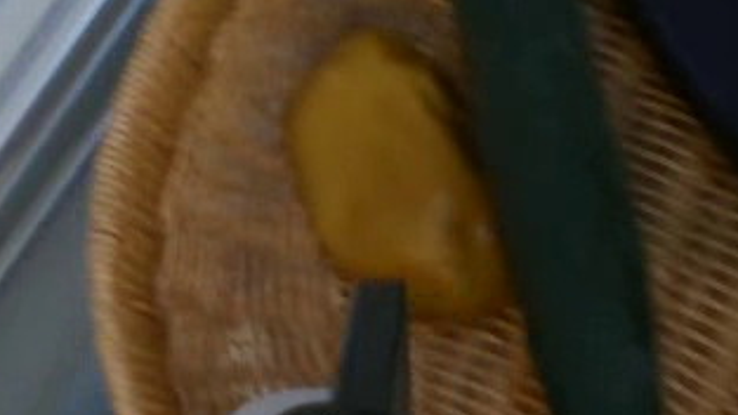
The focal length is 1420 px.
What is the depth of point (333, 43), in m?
0.456
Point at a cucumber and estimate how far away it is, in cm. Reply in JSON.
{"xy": [550, 154], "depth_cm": 36.3}
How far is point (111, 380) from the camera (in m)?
0.386
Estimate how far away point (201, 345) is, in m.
0.411
